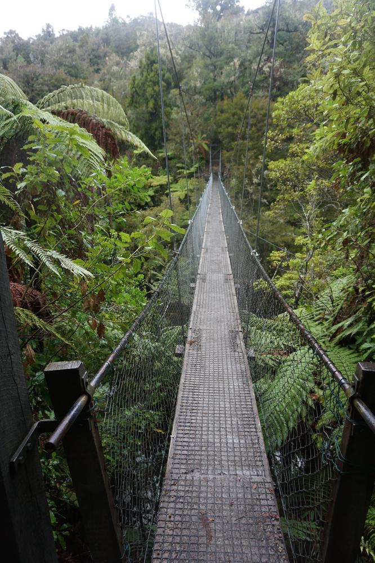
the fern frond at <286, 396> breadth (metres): 0.441
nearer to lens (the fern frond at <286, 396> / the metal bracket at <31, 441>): metal bracket
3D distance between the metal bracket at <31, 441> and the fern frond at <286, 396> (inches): 84.9
